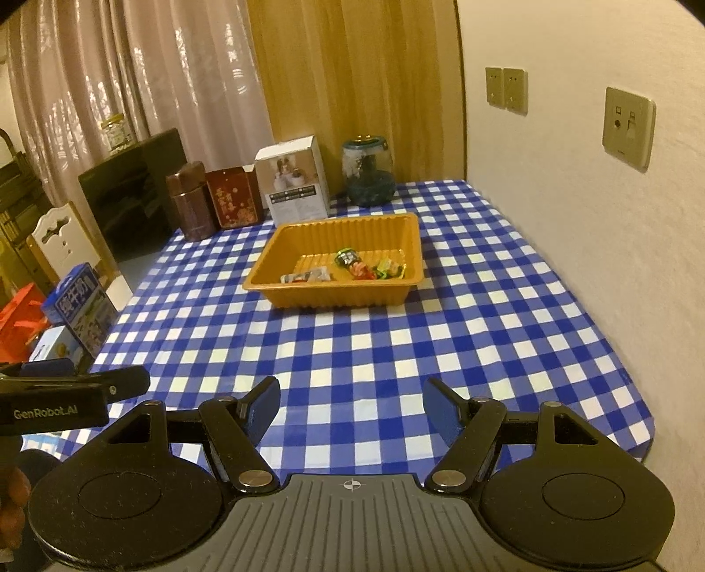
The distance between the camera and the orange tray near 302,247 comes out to 64.4 centimeters.
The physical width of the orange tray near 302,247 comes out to 27.0 centimeters.
